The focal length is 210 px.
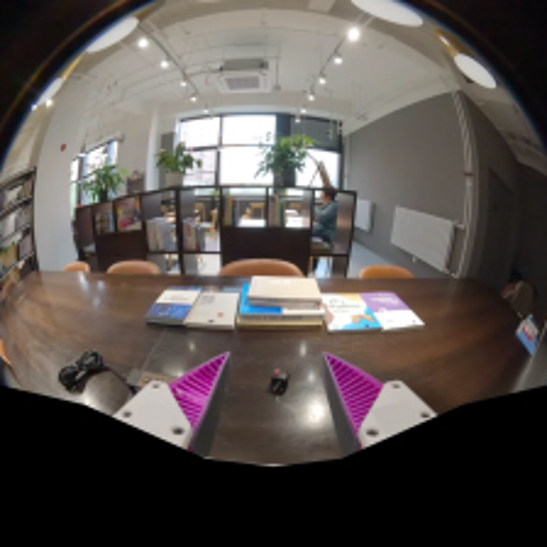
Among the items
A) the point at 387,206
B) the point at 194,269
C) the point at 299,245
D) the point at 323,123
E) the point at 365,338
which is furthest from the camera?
the point at 323,123

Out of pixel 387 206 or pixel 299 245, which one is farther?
pixel 387 206

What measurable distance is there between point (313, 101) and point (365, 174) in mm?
2483

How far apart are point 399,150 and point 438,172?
1.202m

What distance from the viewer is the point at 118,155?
439.1cm

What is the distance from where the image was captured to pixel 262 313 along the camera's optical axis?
25.64 inches

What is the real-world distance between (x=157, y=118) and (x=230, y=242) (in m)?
5.987

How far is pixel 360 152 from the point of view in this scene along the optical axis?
4.627m

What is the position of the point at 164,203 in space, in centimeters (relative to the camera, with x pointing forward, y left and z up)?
(515.4, 302.3, 191.1)

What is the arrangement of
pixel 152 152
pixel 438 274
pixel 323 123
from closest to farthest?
pixel 438 274
pixel 152 152
pixel 323 123

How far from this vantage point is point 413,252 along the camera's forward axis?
2959mm

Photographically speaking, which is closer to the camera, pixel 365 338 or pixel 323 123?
pixel 365 338

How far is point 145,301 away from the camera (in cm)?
76.3

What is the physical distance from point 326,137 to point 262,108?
6.779ft

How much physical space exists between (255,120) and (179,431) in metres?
6.756

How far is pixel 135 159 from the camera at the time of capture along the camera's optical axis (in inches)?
180.01

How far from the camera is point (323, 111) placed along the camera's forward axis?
441.7 centimetres

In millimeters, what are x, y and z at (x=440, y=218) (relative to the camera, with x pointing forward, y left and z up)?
(2221, -2336, 761)

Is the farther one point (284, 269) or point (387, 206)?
point (387, 206)

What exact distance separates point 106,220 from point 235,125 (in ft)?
16.601

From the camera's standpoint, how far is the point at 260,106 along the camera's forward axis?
14.239 ft

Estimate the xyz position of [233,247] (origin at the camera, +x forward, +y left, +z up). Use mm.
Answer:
(1807, 350, 215)

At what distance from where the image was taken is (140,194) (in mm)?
1639
